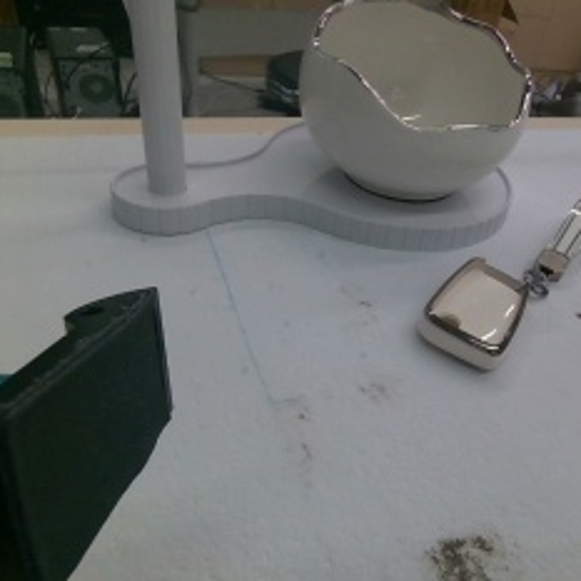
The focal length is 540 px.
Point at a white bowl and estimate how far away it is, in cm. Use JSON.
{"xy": [417, 83], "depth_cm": 36.7}
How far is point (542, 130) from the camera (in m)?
0.524
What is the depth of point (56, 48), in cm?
144.8
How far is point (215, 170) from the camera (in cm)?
32.3
